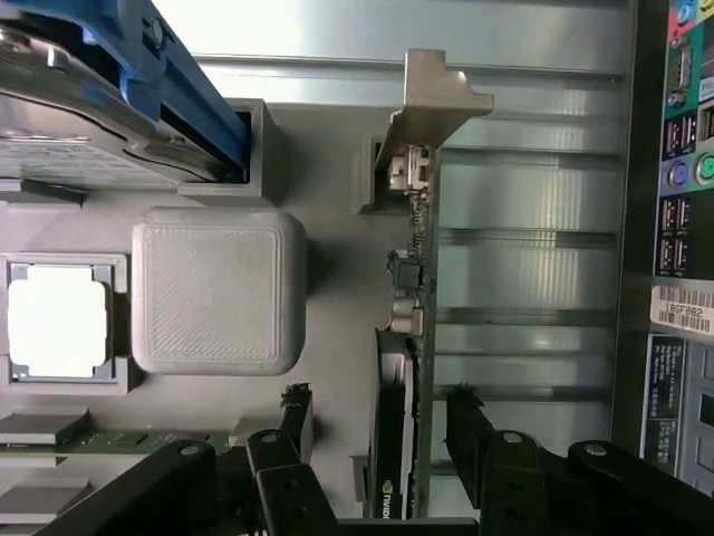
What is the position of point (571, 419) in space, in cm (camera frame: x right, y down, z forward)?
(11.1, 7.5, 22.4)

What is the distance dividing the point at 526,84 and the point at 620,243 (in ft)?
0.295

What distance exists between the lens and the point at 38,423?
7.81 inches

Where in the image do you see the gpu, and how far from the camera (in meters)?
[404, 280], 0.143 meters

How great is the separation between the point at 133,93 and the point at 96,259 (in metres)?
0.141

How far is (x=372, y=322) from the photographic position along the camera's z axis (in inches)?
8.50

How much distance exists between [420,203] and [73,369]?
6.79 inches

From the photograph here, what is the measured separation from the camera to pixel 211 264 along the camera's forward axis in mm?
72

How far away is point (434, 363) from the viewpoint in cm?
22.0

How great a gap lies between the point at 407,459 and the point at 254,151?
0.125 metres

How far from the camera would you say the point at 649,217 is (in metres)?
0.204

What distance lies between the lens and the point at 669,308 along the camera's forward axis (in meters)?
0.195

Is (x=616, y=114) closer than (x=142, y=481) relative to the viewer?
No

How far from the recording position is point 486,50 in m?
0.214

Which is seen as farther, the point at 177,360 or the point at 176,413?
the point at 176,413

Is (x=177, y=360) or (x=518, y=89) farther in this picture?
(x=518, y=89)

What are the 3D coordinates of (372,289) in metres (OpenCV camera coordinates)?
(0.008, 0.008, 0.215)

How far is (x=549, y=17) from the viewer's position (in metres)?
0.213
